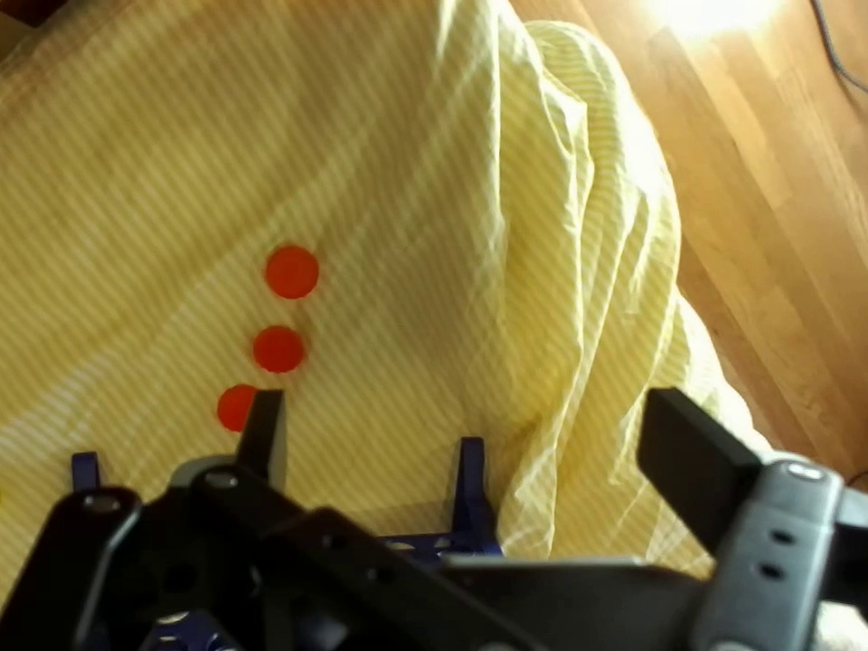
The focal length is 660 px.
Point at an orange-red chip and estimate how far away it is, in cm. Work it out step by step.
Pixel: (293, 268)
Endpoints: (265, 272), (318, 272)
Size in the image = 318 - 265 = 53 px
Real size ≈ 3.2 cm
Depth = focal length × real size / size in the image = 660 × 3.2 / 53 = 39.8 cm
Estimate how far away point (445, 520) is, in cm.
47.3
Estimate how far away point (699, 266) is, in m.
1.348
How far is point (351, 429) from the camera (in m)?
0.439
